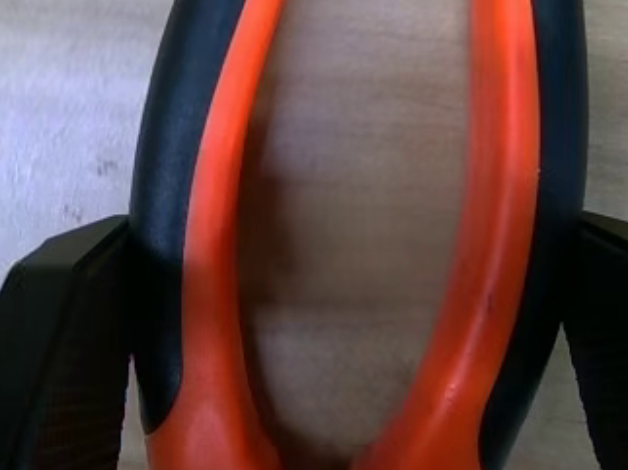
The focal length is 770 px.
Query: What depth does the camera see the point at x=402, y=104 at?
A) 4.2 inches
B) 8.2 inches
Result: A)
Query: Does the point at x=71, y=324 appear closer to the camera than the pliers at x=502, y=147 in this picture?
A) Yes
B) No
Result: A)
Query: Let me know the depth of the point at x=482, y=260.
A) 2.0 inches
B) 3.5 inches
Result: B)
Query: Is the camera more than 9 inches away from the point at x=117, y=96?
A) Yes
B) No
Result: B)
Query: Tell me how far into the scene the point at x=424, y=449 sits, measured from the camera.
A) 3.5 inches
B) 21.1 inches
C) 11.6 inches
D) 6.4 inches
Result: A)
